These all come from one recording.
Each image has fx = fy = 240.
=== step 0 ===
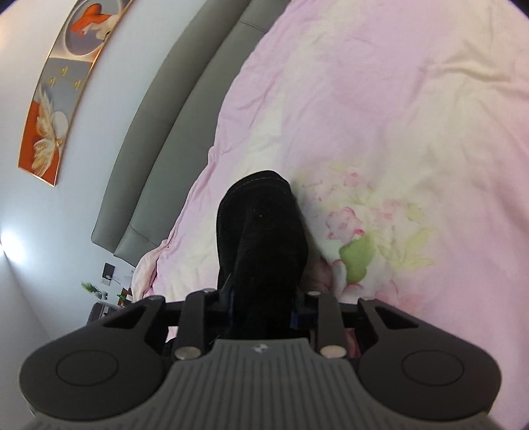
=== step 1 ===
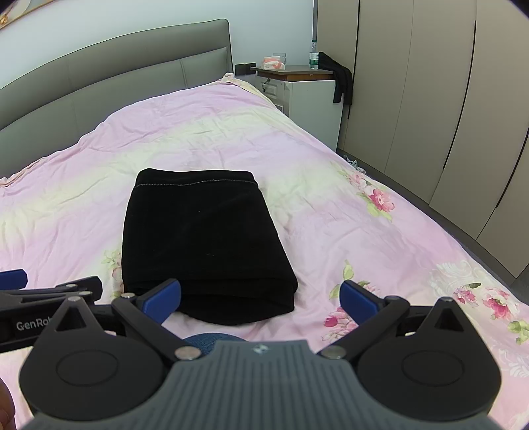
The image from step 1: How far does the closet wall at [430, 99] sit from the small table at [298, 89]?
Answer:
It's about 78.7 cm.
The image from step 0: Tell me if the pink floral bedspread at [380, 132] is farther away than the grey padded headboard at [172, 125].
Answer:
No.
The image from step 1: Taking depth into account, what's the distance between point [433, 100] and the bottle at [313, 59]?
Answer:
Roughly 80.0 cm.
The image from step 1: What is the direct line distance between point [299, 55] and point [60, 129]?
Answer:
It comes to 167.8 cm.
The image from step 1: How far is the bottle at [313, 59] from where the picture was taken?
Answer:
About 134.2 cm.
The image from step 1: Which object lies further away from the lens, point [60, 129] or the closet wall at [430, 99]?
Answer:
The closet wall at [430, 99] is deeper.
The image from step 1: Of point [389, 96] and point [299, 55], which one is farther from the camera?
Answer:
Point [299, 55], by depth.
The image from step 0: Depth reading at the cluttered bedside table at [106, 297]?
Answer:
It's roughly 180.6 cm from the lens.
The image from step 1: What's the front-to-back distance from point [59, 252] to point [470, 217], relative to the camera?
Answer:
Estimated 59.2 cm.
